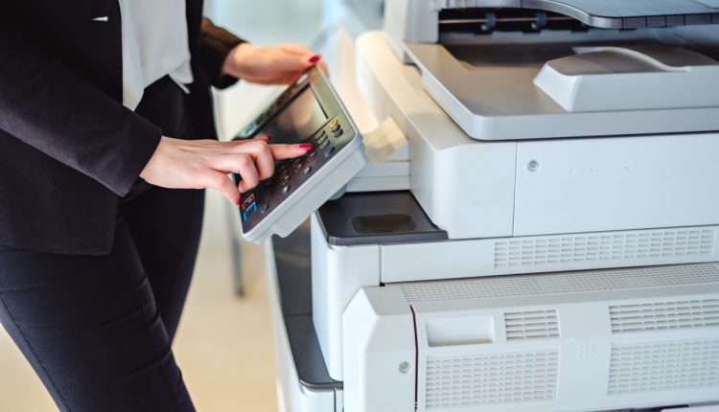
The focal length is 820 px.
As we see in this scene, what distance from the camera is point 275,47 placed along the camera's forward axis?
125cm

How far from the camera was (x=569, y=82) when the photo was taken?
84 centimetres

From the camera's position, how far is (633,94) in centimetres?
84

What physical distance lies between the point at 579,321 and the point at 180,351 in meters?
1.38

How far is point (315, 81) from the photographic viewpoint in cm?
106

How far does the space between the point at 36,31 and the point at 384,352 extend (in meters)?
0.48

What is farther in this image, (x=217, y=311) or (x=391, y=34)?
(x=217, y=311)

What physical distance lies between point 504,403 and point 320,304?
0.23 meters

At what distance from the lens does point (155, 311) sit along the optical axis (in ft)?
3.18

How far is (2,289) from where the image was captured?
88 centimetres

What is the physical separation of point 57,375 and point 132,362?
79 mm

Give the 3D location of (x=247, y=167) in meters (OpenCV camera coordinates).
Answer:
(-0.11, -0.04, 0.81)

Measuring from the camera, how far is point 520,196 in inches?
33.4

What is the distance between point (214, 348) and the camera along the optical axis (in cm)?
203

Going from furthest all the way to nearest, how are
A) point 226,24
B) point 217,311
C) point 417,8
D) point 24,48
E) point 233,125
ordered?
point 226,24, point 233,125, point 217,311, point 417,8, point 24,48

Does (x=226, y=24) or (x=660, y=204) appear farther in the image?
(x=226, y=24)

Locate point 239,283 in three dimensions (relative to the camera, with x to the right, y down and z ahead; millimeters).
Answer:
(-334, 214, 2277)

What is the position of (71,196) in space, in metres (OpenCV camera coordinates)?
(-0.31, -0.01, 0.88)

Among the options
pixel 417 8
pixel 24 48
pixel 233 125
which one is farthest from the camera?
pixel 233 125

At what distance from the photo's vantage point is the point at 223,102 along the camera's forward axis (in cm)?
406

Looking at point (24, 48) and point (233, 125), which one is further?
point (233, 125)

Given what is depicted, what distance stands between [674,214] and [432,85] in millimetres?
311

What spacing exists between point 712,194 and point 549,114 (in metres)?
0.22
